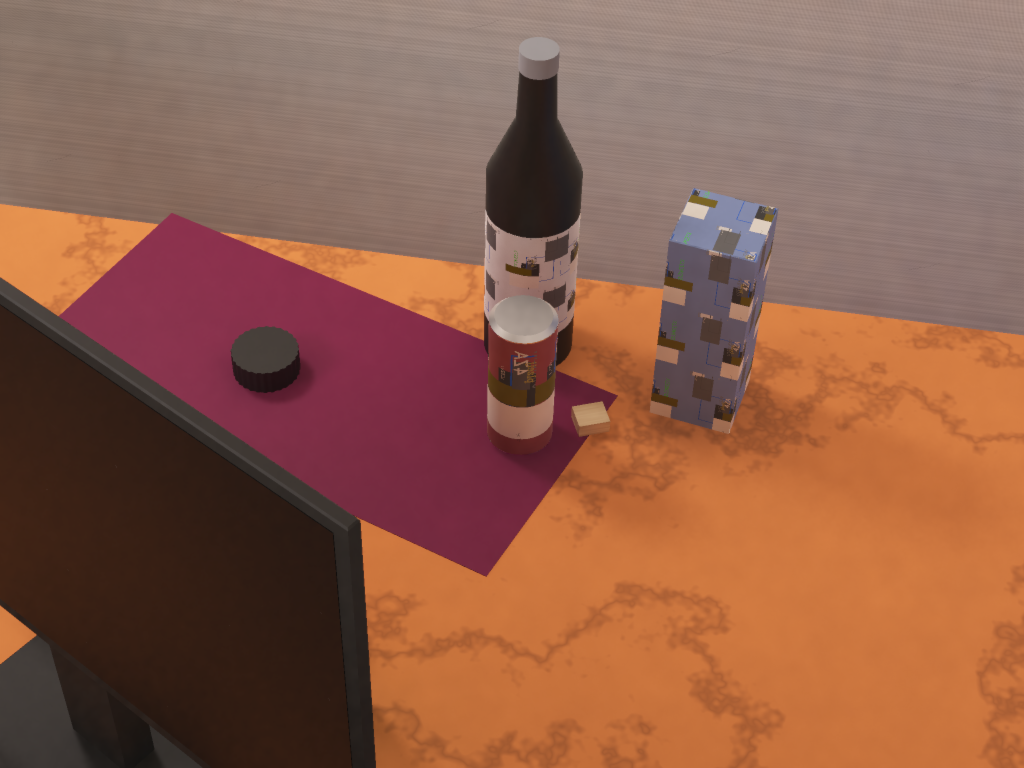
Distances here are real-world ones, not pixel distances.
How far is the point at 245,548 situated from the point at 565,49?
1038 mm

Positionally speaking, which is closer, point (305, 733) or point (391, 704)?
point (305, 733)

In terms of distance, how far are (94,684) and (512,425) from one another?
0.40m

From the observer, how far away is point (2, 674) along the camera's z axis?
4.067 feet

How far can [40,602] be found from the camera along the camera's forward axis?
42.14 inches

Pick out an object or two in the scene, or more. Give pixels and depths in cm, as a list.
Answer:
- box [711,308]: 134.2 cm
- bottle [534,199]: 134.0 cm

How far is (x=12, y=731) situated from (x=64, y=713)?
3.6cm

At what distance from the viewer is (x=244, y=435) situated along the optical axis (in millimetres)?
1417

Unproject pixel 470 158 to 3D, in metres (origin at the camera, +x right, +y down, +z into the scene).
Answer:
(-0.045, -0.243, 1.882)

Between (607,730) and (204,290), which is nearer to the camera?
(607,730)

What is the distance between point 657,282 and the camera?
77.30 inches

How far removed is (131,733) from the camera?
1165mm

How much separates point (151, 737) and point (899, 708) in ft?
1.72

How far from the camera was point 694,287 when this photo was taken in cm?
133.4

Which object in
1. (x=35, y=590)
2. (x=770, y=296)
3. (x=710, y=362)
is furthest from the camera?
(x=770, y=296)

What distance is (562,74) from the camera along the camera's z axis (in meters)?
1.78

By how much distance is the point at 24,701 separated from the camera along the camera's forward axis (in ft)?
4.02

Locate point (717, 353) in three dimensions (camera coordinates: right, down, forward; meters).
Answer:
(0.161, -0.024, 1.372)
